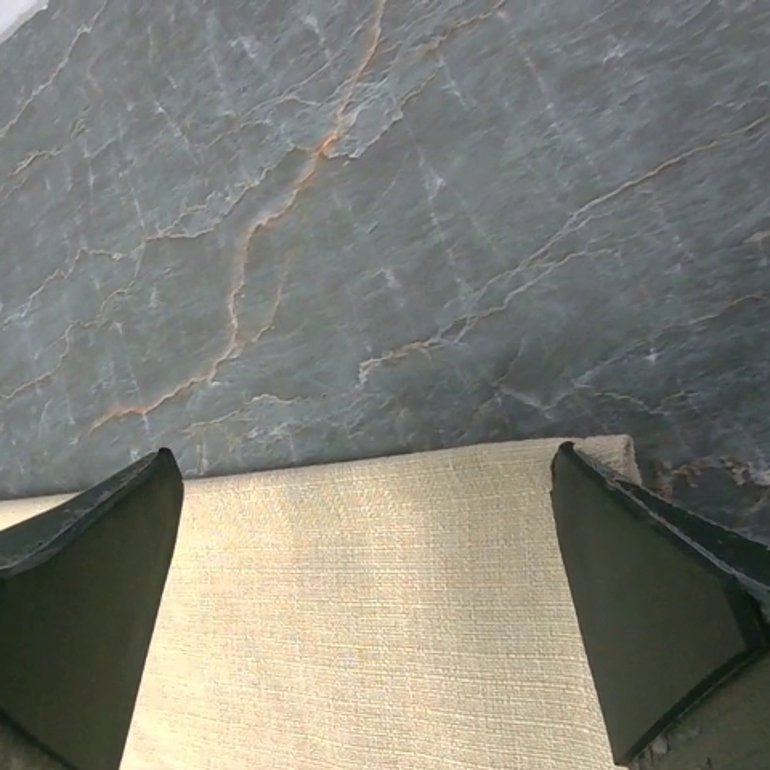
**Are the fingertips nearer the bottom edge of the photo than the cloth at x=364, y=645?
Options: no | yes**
no

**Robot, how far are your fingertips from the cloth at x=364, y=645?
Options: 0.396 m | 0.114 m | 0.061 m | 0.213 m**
0.061 m

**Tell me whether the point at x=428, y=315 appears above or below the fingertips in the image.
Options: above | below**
above

